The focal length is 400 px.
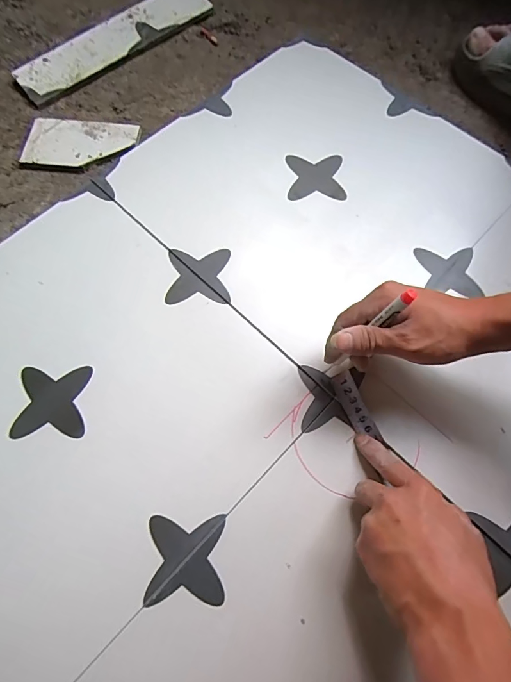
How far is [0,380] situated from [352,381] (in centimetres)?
35.9

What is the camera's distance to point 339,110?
54.8 cm

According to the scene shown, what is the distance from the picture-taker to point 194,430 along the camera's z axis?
1.294ft

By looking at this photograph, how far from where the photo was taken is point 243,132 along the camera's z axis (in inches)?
20.96

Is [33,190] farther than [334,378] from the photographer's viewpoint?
Yes

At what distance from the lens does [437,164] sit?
525mm

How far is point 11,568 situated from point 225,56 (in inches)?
27.14

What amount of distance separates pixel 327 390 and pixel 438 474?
0.126 metres

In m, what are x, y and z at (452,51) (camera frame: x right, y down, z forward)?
(0.297, -0.437, 0.598)

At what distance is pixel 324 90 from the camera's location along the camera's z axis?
21.89 inches

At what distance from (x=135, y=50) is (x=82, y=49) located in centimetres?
7.7

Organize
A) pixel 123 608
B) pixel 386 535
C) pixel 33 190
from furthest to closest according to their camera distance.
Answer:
pixel 33 190 → pixel 123 608 → pixel 386 535

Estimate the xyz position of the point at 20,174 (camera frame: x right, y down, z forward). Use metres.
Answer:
(-0.302, -0.215, 0.510)

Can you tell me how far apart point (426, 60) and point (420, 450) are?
573 millimetres

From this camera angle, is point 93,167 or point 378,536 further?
point 93,167

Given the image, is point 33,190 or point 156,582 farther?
point 33,190

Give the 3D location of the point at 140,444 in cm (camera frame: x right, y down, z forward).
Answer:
(-11.1, 10.0, 38.4)

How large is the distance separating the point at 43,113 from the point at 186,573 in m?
0.602

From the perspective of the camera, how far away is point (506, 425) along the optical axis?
0.391 m

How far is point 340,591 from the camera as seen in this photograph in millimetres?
338

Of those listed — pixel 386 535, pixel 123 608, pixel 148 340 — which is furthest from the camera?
pixel 148 340

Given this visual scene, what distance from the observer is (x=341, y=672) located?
31.9cm

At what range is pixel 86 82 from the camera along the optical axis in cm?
56.6
